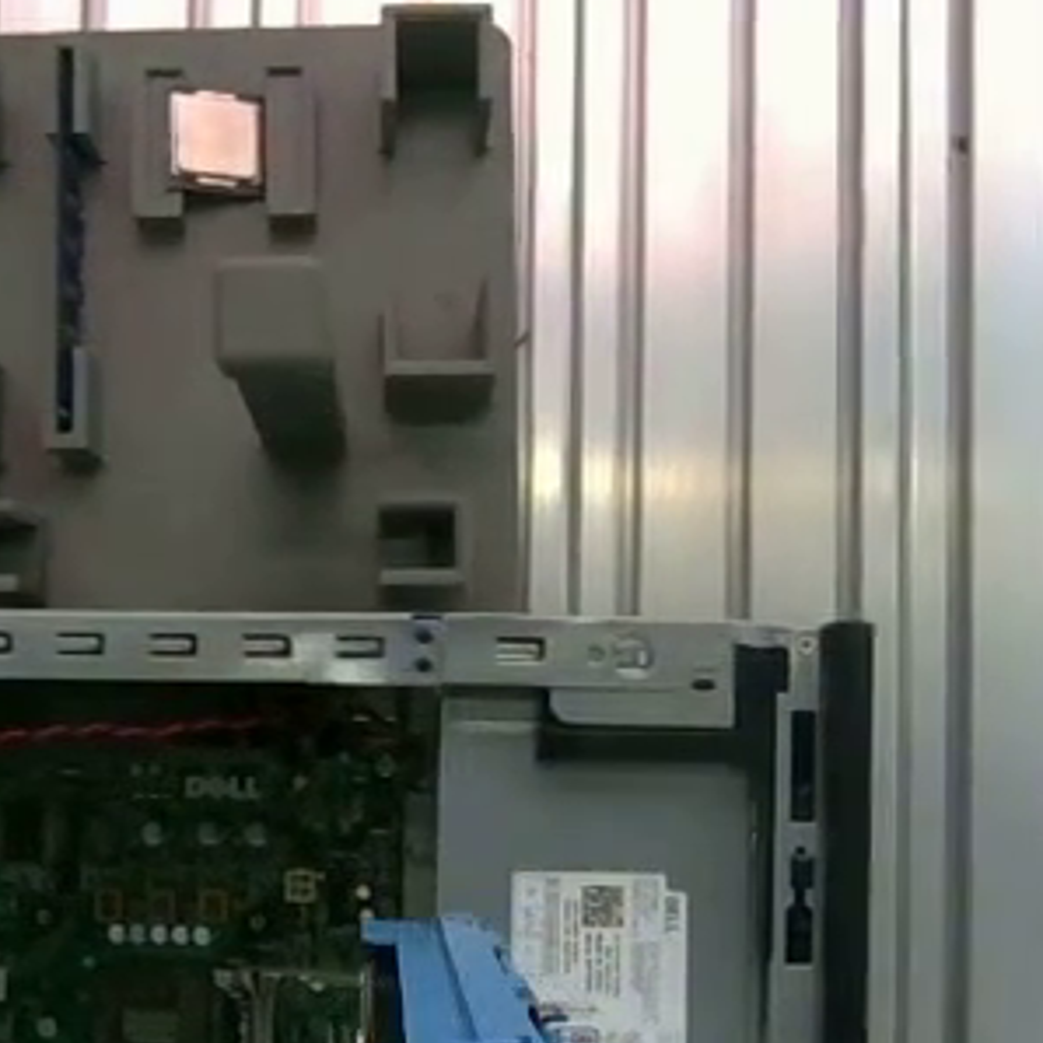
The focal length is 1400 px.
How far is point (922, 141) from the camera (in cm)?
50.7
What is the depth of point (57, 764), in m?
0.483
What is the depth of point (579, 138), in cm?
50.9
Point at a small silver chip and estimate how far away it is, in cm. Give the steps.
Pixel: (215, 124)
Edges: (215, 92), (215, 190)
Span in the image = 190 - 92 = 98 px
True span ≈ 3.5 cm
Depth = focal length · true span / span in the image = 1400 · 3.5 / 98 = 50.0 cm
